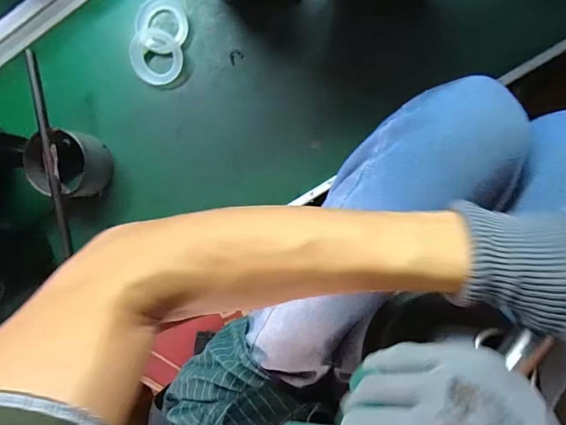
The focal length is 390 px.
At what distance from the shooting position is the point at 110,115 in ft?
1.530

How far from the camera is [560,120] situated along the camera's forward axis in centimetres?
31.0

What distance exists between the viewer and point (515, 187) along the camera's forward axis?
0.301 m

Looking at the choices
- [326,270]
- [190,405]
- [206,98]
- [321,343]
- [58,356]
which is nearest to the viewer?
[58,356]

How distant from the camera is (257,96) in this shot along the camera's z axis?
1.504 feet

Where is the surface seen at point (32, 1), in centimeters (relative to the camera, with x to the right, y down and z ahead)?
(-29.8, -25.0, 47.1)

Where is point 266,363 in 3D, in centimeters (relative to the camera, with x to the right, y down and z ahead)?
(-1.6, 14.9, 37.9)

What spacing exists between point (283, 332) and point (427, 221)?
19.6 cm

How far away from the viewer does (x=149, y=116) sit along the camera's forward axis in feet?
1.531

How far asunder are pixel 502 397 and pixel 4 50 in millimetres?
617

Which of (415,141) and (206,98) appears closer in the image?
(415,141)

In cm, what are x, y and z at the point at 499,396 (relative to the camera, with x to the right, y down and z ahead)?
(8.8, 7.5, 15.6)

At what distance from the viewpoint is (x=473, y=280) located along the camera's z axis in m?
0.202

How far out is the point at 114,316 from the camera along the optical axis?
7.45 inches

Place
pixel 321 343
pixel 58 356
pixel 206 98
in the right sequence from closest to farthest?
pixel 58 356 → pixel 321 343 → pixel 206 98

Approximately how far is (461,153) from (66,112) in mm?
427

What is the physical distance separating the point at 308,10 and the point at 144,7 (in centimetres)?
18.7

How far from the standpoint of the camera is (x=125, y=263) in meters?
0.213

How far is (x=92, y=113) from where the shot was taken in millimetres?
463

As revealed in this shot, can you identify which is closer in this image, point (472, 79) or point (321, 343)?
point (472, 79)

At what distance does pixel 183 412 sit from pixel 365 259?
12.56 inches

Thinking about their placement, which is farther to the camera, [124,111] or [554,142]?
[124,111]

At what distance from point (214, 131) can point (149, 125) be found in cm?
7.9
